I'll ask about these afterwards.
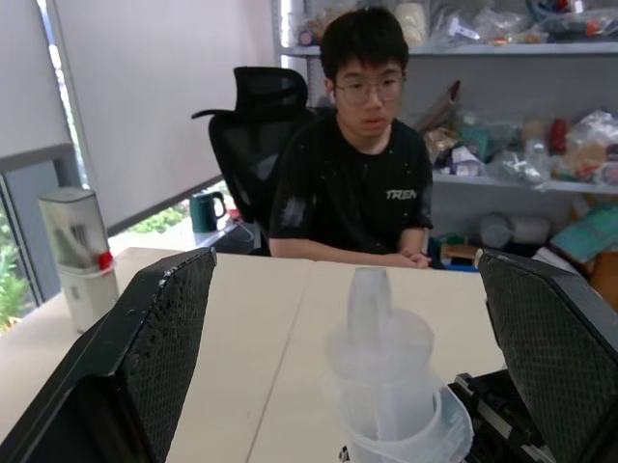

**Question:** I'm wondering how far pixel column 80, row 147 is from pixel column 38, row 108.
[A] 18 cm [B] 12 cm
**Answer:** B

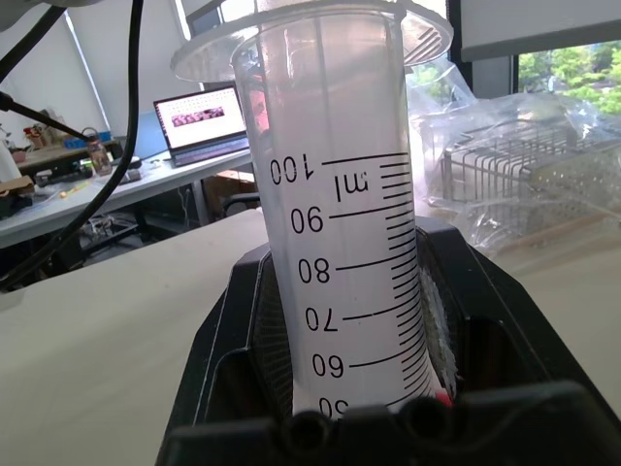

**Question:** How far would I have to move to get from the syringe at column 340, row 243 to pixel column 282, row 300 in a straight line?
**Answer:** 2 cm

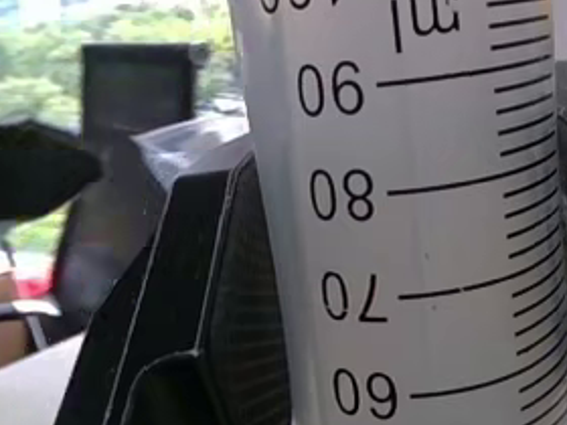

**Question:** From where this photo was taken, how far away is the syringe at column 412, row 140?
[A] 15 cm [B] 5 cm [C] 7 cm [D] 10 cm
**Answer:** C

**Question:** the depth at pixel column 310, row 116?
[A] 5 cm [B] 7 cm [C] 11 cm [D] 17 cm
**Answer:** B

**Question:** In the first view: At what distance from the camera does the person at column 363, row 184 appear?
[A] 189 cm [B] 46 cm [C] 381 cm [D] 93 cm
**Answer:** D

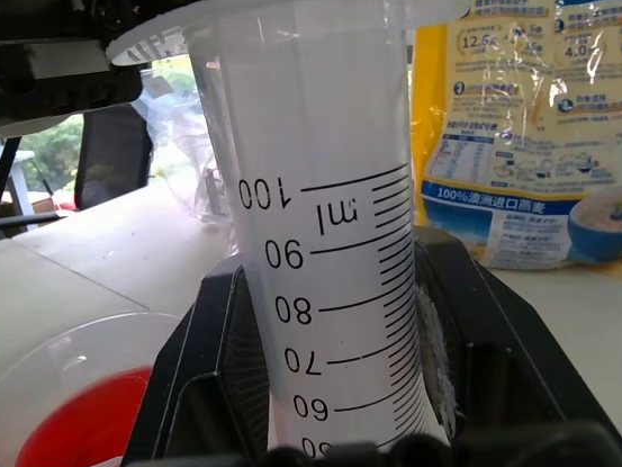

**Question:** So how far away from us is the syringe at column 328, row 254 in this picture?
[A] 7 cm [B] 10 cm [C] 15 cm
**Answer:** A

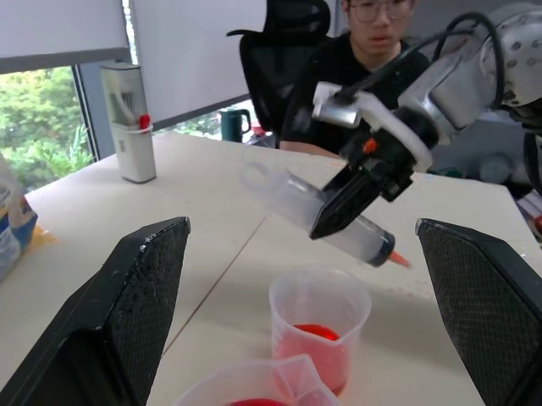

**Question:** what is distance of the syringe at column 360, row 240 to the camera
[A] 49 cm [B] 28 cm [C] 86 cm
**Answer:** B

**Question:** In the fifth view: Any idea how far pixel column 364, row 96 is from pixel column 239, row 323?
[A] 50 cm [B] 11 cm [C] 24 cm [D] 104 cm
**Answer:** C

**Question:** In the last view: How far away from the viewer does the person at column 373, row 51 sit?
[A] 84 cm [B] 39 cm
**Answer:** A

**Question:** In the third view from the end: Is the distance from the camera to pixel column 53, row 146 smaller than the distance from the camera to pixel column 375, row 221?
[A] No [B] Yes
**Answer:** A

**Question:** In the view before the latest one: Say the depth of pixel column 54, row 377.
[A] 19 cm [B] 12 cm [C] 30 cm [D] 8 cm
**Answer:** A

